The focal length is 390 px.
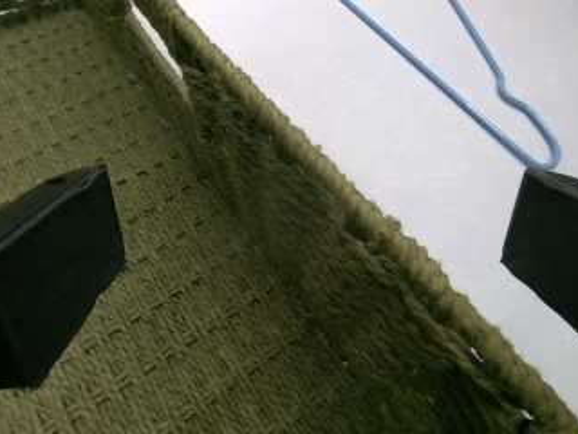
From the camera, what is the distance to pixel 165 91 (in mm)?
208

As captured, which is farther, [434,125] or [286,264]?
[434,125]

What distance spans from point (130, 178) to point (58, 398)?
11.7cm

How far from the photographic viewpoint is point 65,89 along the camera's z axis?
25.7cm

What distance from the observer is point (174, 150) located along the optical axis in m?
0.24

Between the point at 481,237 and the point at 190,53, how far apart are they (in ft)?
0.61

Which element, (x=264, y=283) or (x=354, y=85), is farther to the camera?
(x=354, y=85)

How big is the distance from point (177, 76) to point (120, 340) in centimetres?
12.4

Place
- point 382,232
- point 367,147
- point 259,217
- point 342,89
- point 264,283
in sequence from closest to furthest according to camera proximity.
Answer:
point 382,232 < point 259,217 < point 264,283 < point 367,147 < point 342,89

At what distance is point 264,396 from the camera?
0.566 ft

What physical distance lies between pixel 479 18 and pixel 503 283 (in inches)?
9.81

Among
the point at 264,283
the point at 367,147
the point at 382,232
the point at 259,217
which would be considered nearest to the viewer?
the point at 382,232

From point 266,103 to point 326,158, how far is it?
24 mm

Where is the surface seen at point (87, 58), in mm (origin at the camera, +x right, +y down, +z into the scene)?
(-142, -111, 273)

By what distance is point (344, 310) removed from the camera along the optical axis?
136 mm

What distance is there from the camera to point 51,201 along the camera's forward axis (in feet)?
0.22

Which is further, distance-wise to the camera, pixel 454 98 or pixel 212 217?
pixel 454 98

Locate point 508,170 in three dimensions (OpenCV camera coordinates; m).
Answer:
(0.143, -0.030, 0.253)

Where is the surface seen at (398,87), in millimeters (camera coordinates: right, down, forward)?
(80, -94, 285)

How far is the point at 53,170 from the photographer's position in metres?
0.22

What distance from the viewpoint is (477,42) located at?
31.8 cm

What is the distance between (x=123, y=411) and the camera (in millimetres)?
165

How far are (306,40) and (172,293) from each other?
0.22 m
